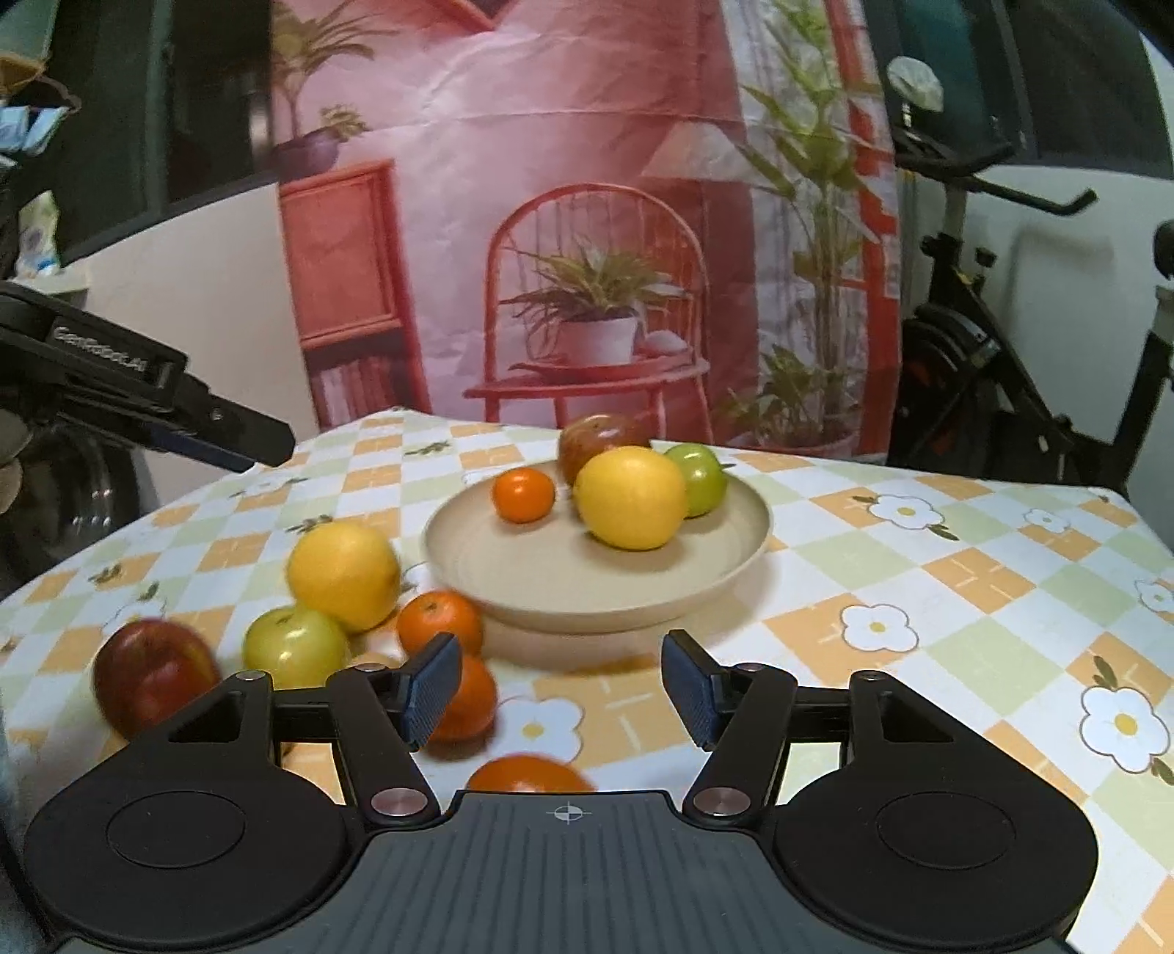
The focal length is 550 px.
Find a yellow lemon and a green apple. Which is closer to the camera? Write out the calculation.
Yellow lemon: at (629, 492), depth ≈ 28.1 cm
Green apple: at (295, 643), depth ≈ 20.4 cm
Comparison: 20.4 < 28.1
Closer to the camera: green apple
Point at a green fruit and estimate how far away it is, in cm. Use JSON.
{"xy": [698, 465], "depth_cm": 31.4}
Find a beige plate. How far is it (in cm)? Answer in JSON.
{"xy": [548, 577], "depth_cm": 29.7}
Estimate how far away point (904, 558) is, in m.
0.274
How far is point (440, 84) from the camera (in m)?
0.708
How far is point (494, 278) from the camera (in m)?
0.877
